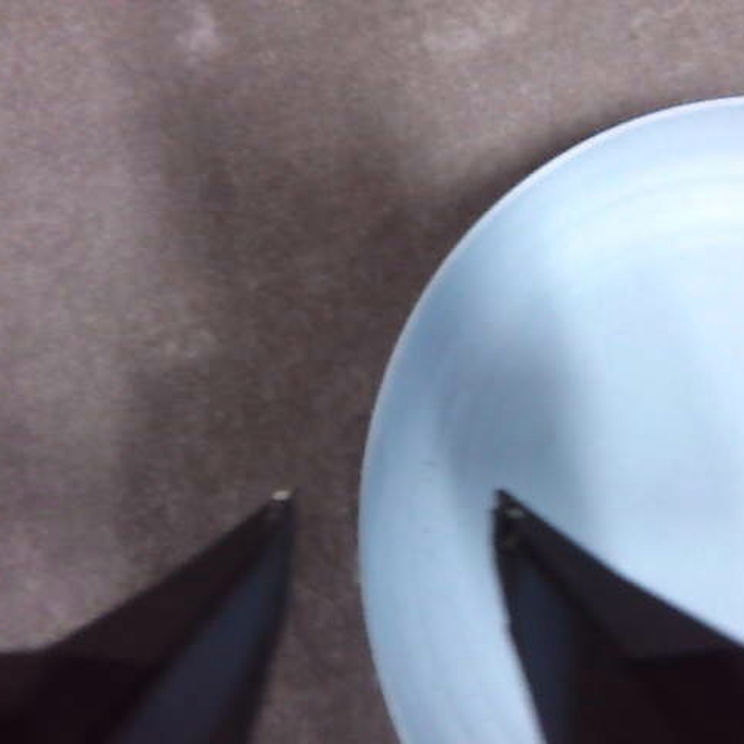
The up/down offset of the plate located at column 639, row 352 from the tool axis, in the gripper's frame, is 0.012 meters up.
